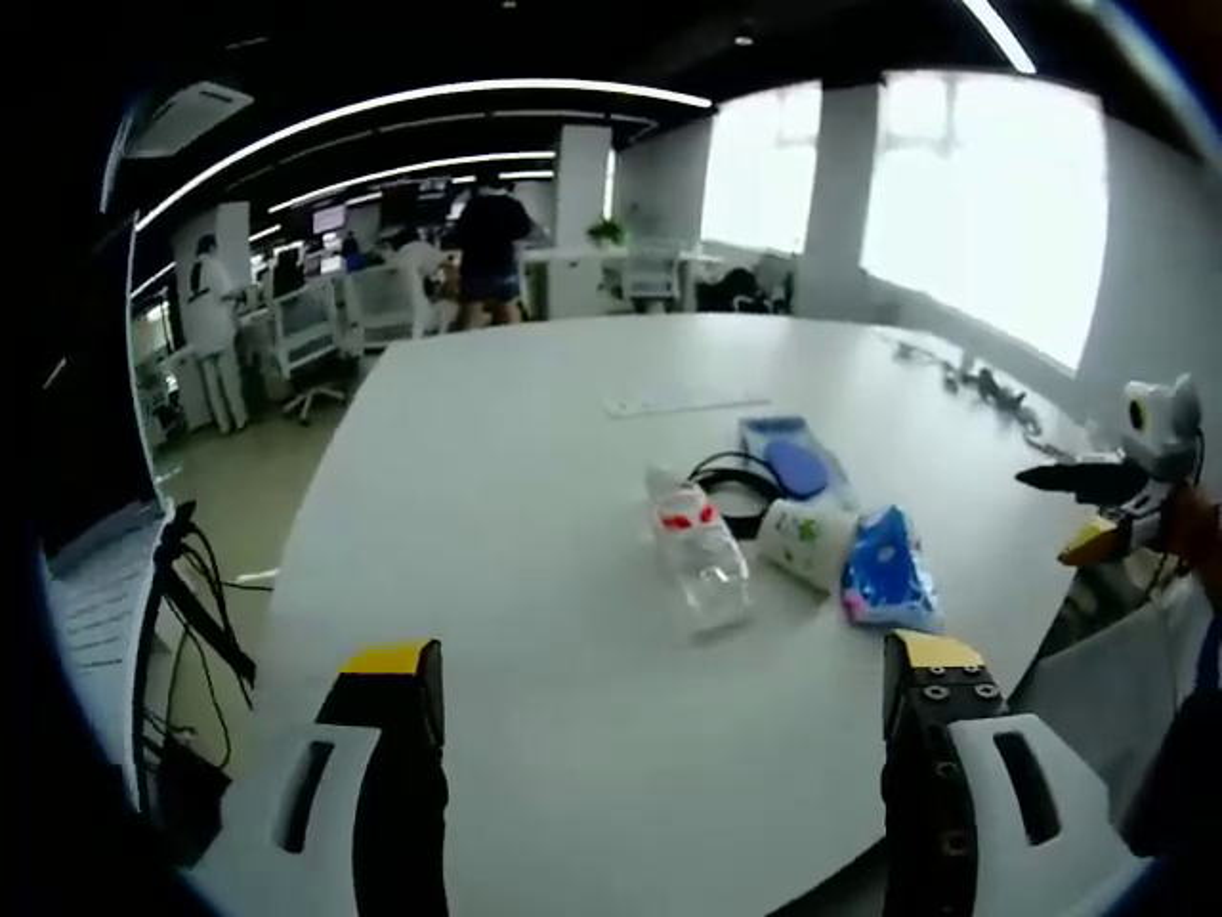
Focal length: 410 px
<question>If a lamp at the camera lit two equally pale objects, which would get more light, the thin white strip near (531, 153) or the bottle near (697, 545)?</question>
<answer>the bottle</answer>
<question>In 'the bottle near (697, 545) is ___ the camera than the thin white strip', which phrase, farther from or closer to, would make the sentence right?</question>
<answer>closer to</answer>
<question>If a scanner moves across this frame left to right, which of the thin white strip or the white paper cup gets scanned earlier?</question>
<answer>the thin white strip</answer>
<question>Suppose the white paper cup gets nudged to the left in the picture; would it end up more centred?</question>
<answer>yes</answer>
